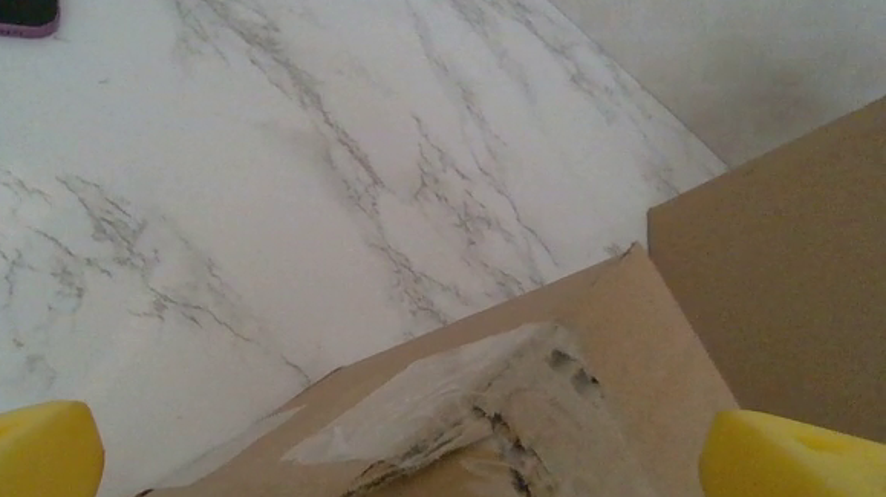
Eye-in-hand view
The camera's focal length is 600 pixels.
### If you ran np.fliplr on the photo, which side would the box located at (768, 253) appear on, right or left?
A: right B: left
B

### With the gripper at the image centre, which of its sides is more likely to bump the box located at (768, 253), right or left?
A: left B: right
B

